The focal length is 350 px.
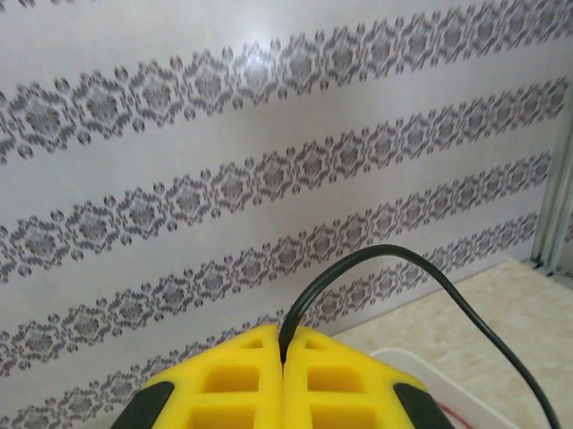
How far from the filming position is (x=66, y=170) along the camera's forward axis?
39.3 cm

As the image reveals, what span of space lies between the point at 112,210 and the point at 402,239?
470 millimetres

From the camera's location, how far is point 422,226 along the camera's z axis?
0.631 metres

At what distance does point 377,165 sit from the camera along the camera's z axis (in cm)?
54.3

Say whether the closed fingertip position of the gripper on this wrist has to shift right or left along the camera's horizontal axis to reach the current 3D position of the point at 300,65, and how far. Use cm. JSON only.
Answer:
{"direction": "right", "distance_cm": 2.4}

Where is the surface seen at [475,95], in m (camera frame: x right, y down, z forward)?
(0.310, -0.195, 0.554)

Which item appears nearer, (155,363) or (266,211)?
(266,211)

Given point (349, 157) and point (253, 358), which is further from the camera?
point (349, 157)

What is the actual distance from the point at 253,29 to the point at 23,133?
0.274 meters

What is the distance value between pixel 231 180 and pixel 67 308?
27.3 centimetres

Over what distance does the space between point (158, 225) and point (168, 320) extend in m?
0.156

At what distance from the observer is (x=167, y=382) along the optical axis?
64 mm

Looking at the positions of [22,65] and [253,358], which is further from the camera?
[22,65]

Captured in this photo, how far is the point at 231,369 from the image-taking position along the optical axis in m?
0.072

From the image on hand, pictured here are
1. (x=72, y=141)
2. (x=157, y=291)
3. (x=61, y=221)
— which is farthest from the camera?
(x=157, y=291)

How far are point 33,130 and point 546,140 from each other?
0.814 metres

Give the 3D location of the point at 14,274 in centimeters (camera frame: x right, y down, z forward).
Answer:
(-31.8, 6.9, 41.7)

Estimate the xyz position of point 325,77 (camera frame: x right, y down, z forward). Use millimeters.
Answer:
(59, -183, 459)

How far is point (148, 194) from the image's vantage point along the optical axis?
438 millimetres

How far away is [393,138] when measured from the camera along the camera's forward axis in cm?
53.4

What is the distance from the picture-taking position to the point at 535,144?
0.647 m

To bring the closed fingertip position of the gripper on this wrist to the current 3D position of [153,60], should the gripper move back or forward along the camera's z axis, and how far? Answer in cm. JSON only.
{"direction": "forward", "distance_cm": 28.8}

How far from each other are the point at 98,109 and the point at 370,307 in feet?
1.793

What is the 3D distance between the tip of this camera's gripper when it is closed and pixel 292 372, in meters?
0.026

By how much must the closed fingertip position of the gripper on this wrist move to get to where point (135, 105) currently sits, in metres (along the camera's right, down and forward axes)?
(-0.163, -0.161, 0.299)

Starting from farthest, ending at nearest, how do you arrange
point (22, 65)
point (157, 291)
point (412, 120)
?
point (412, 120)
point (157, 291)
point (22, 65)

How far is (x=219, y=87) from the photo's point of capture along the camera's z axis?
1.370 feet
